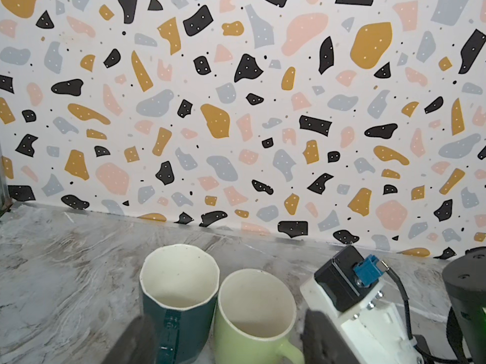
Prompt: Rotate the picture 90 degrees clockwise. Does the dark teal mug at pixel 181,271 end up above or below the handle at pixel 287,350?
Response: above

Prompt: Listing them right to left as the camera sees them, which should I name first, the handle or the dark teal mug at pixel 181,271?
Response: the handle

